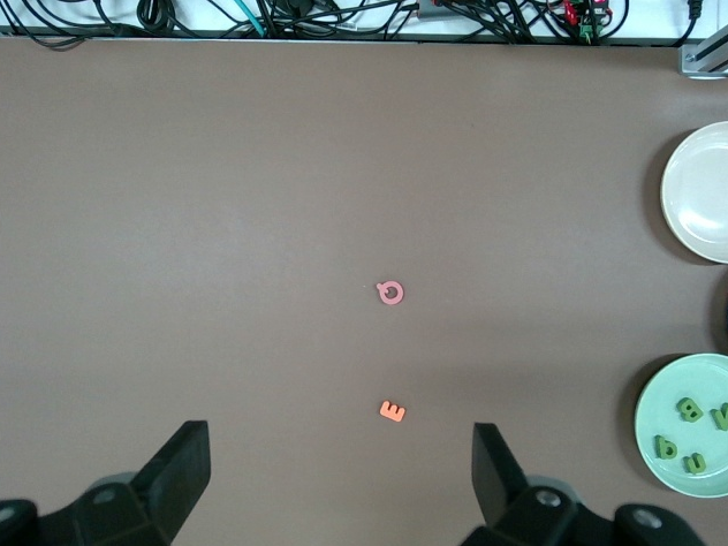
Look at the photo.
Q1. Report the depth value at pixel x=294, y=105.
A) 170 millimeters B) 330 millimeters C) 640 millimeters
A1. C)

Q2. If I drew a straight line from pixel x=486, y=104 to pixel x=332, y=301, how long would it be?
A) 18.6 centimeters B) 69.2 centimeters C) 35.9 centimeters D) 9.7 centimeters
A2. C)

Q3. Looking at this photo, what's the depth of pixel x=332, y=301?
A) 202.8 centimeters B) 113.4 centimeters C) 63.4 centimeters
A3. C)

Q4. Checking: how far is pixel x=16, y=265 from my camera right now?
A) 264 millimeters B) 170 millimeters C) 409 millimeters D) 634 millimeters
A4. D)

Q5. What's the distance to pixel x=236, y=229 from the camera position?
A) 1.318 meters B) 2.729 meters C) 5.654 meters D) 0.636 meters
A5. D)

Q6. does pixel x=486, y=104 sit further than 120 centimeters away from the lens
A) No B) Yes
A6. A)

